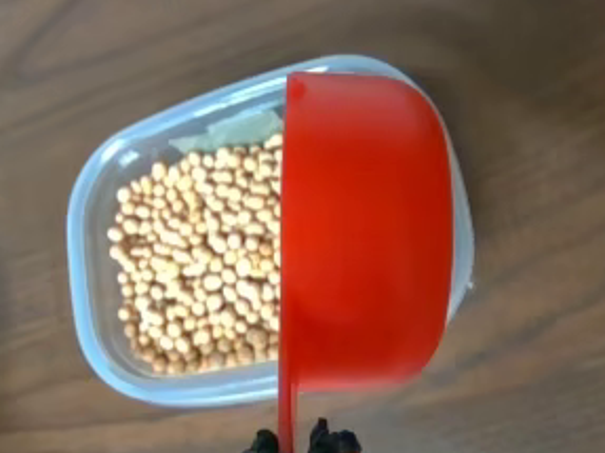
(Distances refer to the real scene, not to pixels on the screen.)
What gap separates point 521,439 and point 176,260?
0.524ft

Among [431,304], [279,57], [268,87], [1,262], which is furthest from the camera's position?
[1,262]

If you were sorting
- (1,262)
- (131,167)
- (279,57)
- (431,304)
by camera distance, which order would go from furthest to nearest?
(1,262) → (279,57) → (131,167) → (431,304)

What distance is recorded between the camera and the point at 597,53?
299mm

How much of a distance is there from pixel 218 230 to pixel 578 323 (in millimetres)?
152

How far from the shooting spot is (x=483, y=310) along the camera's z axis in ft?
0.959

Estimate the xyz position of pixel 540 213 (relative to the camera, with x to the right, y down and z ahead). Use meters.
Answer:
(0.101, -0.005, 0.293)

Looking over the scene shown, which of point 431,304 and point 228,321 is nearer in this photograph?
point 431,304

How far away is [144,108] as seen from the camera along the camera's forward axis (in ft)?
1.233

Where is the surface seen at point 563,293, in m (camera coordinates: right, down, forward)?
(0.107, 0.028, 0.283)

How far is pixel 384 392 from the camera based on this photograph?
0.300 metres

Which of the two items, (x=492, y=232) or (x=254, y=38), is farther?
(x=254, y=38)

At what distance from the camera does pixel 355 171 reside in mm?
99

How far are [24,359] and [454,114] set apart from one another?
26.1 cm

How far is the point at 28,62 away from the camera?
0.413 m

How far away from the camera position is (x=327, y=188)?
98mm

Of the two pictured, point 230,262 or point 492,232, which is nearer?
point 230,262

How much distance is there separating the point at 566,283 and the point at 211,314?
146 millimetres

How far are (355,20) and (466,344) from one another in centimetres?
16.6

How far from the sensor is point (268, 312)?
269mm

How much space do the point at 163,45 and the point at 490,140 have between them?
0.186 metres

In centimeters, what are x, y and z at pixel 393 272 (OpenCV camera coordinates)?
(1.3, 0.7, 9.8)

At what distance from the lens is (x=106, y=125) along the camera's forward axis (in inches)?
15.08
